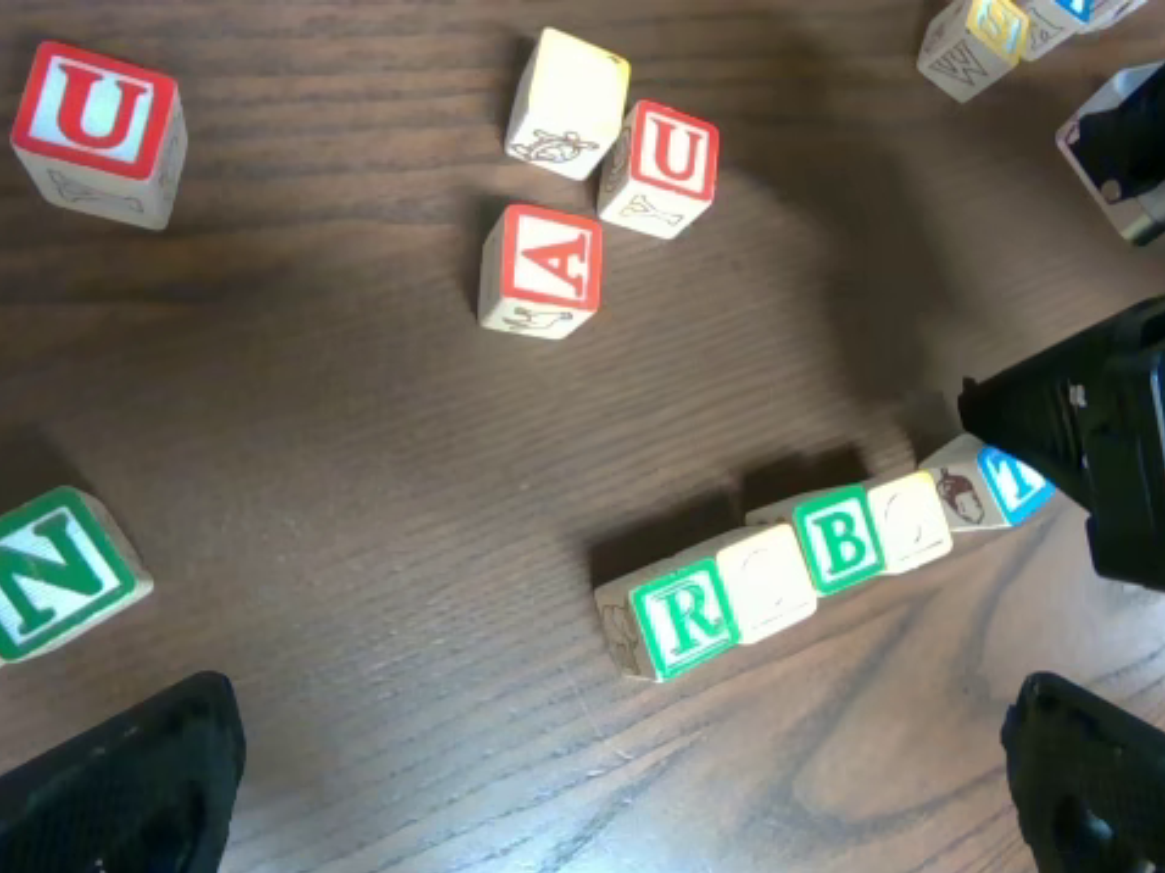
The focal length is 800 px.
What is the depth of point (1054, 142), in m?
0.381
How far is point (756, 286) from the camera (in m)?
0.299
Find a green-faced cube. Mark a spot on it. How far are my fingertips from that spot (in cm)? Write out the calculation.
Where the fingertips would meet: at (609, 720), depth ≈ 9.5 cm
Green-faced cube: at (40, 574), depth ≈ 17.3 cm
Forward = object depth - fingertip depth = 17.3 - 9.5 = 7.8 cm
Right of the fingertips ≈ -12.7 cm
Down from the fingertips ≈ -0.4 cm
Straight-line distance = √(forward² + right² + down²) = √(7.8² + (-12.7)² + (-0.4)²) = 14.9 cm
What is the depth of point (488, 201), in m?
0.263
